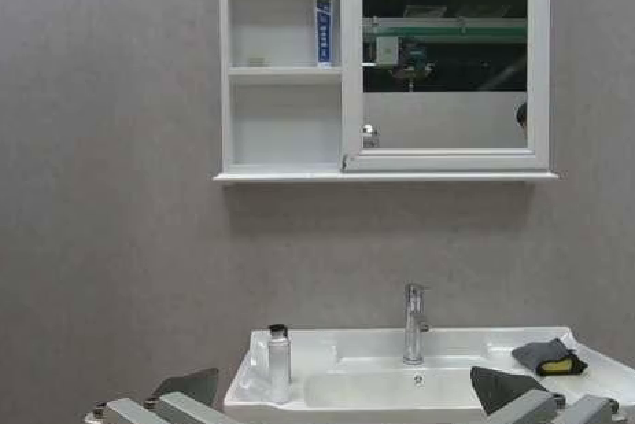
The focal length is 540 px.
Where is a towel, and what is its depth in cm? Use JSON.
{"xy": [549, 357], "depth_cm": 118.6}
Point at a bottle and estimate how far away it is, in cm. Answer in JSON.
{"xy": [279, 360], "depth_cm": 100.1}
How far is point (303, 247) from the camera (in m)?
1.347
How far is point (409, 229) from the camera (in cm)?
134.7
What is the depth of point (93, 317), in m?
1.354
